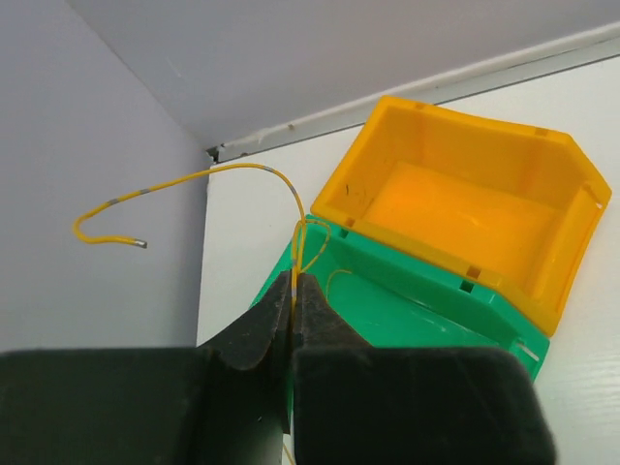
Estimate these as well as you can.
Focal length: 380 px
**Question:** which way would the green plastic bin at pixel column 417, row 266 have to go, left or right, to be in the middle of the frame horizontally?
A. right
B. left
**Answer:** B

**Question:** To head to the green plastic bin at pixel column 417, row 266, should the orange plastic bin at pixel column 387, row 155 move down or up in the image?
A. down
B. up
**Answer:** A

